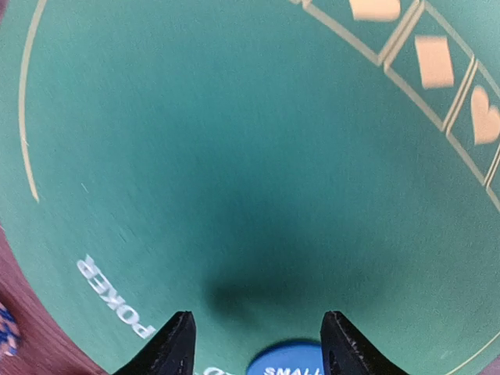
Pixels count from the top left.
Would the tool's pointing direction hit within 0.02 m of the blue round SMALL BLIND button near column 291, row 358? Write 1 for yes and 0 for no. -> 0
